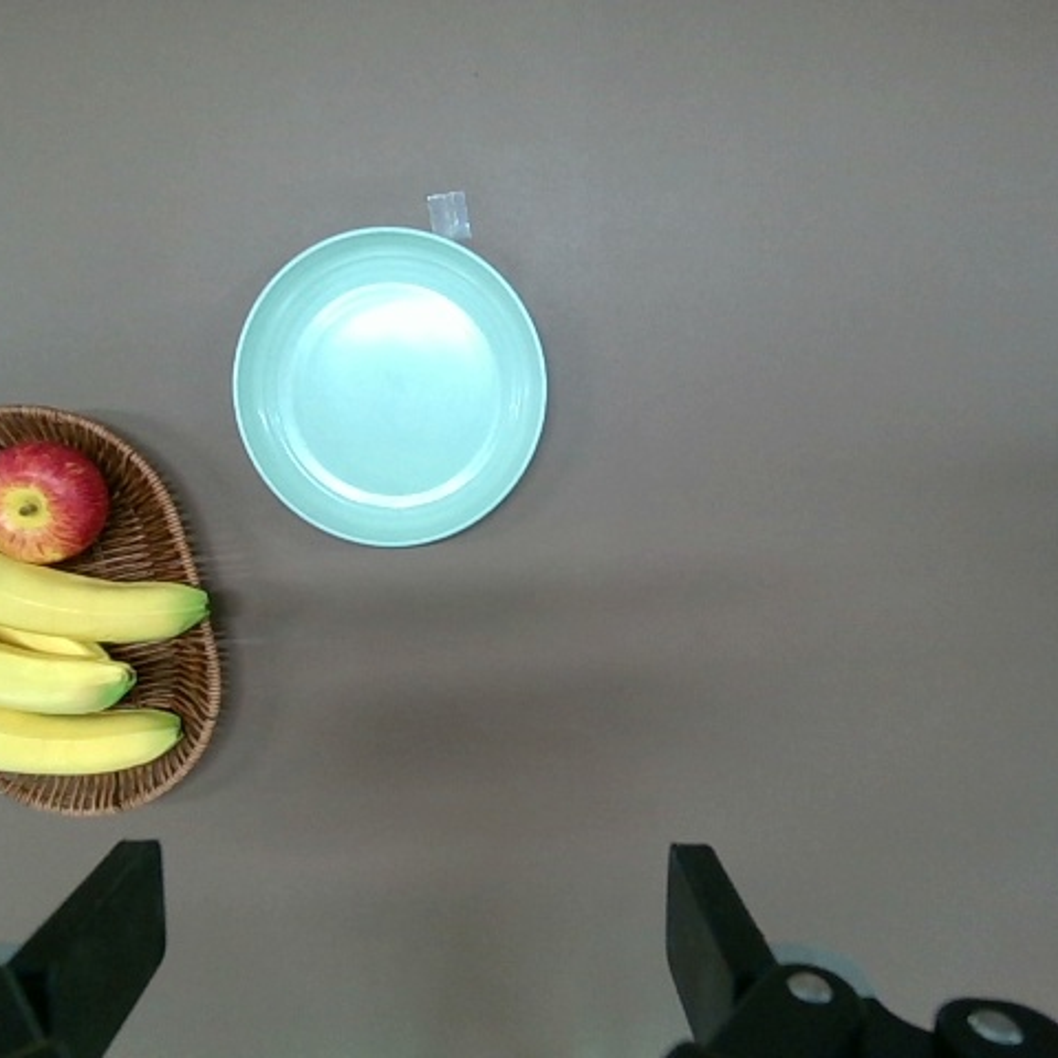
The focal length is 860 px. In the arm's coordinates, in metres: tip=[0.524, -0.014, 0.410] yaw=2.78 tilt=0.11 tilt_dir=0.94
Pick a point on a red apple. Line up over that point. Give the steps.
Red apple: pixel (40, 494)
Going straight down, the gripper lands at: (473, 516)
Offset right in the image ≈ -0.258 m
Offset up in the image ≈ 0.026 m
Image right, in the arm's axes = (cos(yaw), sin(yaw)) = (cos(2.78), sin(2.78)) = (-0.935, 0.354)
Image up, in the arm's axes = (-sin(yaw), cos(yaw)) = (-0.354, -0.935)
Move = offset right × image right + offset up × image up = -0.258 × (-0.935, 0.354) + 0.026 × (-0.354, -0.935) = (0.232, -0.116) m
Target = tip + move = (0.524, -0.014) + (0.232, -0.116) = (0.756, -0.130) m
Length of the move = √(0.232² + (-0.116)²) = 0.259 m
Lined up before the move (within 0.02 m)? 0.259 ≥ 0.02, so no
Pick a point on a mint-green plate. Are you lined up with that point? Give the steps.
Mint-green plate: pixel (389, 384)
Going straight down, the gripper lands at: (473, 516)
Offset right in the image ≈ -0.053 m
Offset up in the image ≈ 0.085 m
Image right, in the arm's axes = (cos(yaw), sin(yaw)) = (cos(2.78), sin(2.78)) = (-0.935, 0.354)
Image up, in the arm's axes = (-sin(yaw), cos(yaw)) = (-0.354, -0.935)
Move = offset right × image right + offset up × image up = -0.053 × (-0.935, 0.354) + 0.085 × (-0.354, -0.935) = (0.019, -0.098) m
Target = tip + move = (0.524, -0.014) + (0.019, -0.098) = (0.543, -0.112) m
Length of the move = √(0.019² + (-0.098)²) = 0.100 m
Lined up (within 0.02 m)? 0.100 ≥ 0.02, so no
